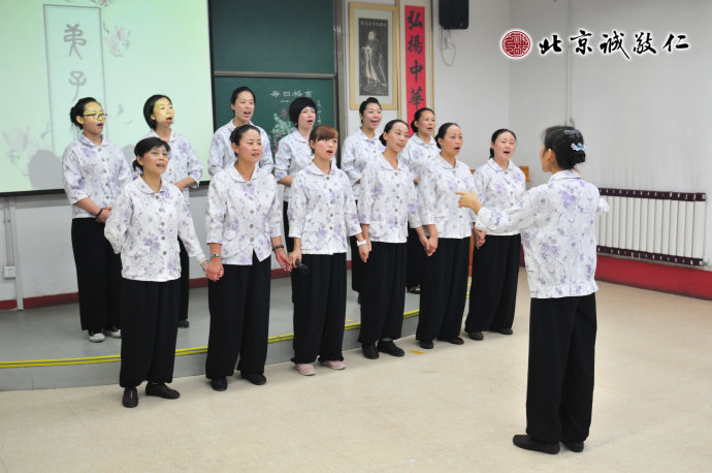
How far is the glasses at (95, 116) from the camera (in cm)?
537.8
